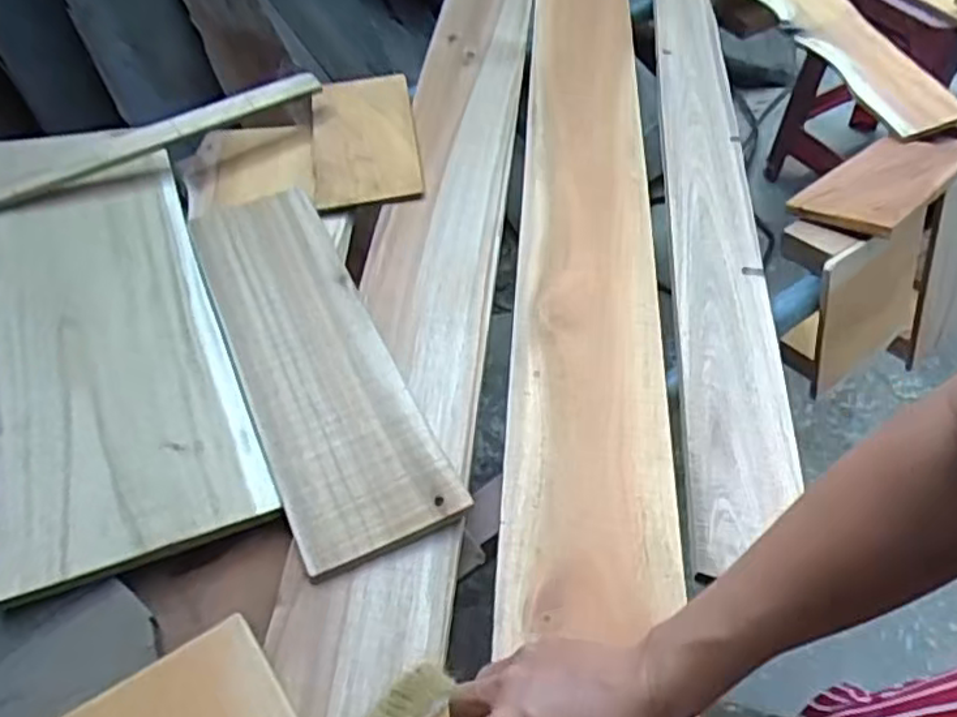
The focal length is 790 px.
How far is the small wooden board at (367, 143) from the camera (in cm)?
105.7
